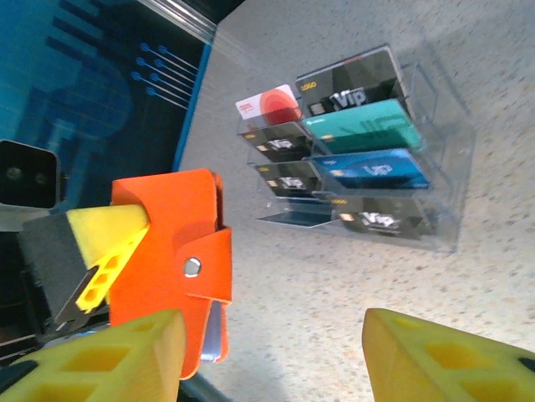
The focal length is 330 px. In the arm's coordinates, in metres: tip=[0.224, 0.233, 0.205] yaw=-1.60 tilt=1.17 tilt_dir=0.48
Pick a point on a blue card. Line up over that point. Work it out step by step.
Blue card: pixel (389, 167)
Spot straight below the gripper: (505, 349)
Offset right in the image ≈ -0.023 m
Offset up in the image ≈ 0.122 m
Image right, in the arm's axes = (cos(yaw), sin(yaw)) = (cos(-1.60), sin(-1.60)) = (-0.029, -1.000)
Image up, in the arm's axes = (-sin(yaw), cos(yaw)) = (1.000, -0.029)
Move = offset right * image right + offset up * image up = -0.023 * (-0.029, -1.000) + 0.122 * (1.000, -0.029) = (0.123, 0.019) m
Target = tip + move = (0.224, 0.233) + (0.123, 0.019) = (0.347, 0.252) m
Length of the move = sqrt(0.123^2 + 0.019^2) = 0.124 m
Lined up before the move (within 0.02 m)? 0.124 >= 0.02, so no
